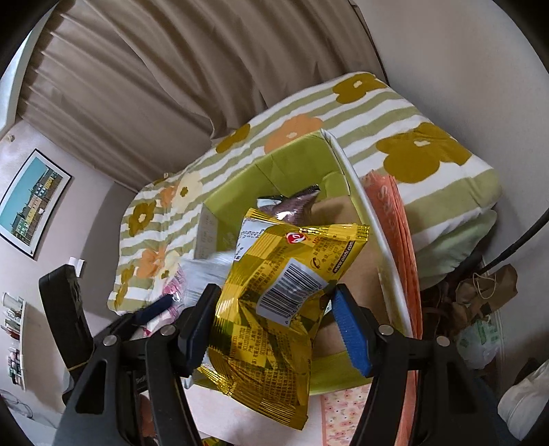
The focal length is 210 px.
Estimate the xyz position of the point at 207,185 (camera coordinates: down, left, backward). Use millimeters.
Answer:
(-267, 375, -1085)

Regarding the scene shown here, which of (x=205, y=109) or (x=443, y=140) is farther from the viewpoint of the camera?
(x=205, y=109)

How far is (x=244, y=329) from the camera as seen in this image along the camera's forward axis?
91 mm

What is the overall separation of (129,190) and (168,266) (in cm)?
112.5

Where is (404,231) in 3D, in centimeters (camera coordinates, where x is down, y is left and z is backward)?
(-0.3, -16.6, -23.7)

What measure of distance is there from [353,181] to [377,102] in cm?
71.9

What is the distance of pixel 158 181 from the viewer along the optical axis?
1.545 m

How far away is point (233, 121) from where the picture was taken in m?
1.233

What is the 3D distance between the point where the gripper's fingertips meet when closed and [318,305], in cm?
2.8

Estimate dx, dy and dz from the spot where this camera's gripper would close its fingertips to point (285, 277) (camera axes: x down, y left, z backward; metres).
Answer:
(-0.016, -0.003, 0.030)

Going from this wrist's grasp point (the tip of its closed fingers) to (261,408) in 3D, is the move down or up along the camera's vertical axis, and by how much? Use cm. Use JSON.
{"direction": "down", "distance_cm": 5.2}

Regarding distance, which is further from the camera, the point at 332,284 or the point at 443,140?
the point at 443,140

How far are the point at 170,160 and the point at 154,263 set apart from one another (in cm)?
93.1

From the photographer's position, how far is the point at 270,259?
0.328ft

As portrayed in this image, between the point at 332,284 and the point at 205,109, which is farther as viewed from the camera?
the point at 205,109

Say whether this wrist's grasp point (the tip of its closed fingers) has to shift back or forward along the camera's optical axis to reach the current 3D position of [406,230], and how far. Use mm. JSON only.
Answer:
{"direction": "forward", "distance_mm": 106}

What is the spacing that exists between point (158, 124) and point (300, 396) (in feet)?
5.370

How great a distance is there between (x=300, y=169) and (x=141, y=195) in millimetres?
1568

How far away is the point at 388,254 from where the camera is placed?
0.152 metres

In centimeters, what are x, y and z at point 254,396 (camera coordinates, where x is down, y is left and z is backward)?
(8.1, 1.1, -8.3)

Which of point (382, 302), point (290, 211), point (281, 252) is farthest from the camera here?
point (290, 211)

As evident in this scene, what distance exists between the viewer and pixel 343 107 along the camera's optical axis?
0.755m

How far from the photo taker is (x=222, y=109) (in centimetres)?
116.4

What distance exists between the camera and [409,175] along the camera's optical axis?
16.68 inches

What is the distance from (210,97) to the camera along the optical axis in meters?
1.073

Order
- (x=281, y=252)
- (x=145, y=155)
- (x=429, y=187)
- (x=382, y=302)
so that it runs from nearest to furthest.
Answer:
(x=281, y=252) < (x=382, y=302) < (x=429, y=187) < (x=145, y=155)

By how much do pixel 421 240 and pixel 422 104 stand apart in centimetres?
80.2
